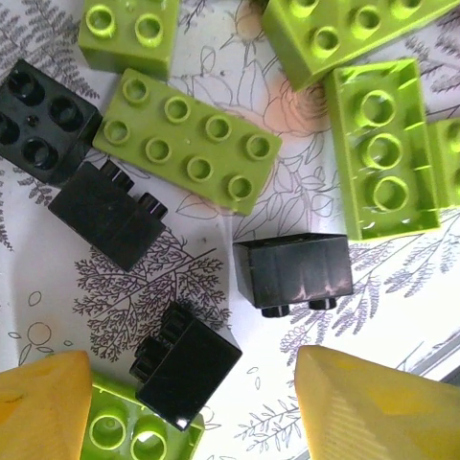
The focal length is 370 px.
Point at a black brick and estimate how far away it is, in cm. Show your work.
Position in the image: (185, 365)
Edge pixels: (148, 406), (208, 327)
Size in pixels = √((208 − 148)² + (406 − 327)²) = 99 px
Physical size ≈ 3.0 cm
Depth = focal length × physical size / size in pixels = 370 × 3.0 / 99 = 11.2 cm
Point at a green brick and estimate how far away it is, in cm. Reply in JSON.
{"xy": [140, 431], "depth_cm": 13.3}
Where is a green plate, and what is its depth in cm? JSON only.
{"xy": [187, 153], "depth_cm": 13.6}
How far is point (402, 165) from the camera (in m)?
0.139
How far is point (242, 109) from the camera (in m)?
0.146
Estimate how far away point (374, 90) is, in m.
0.139
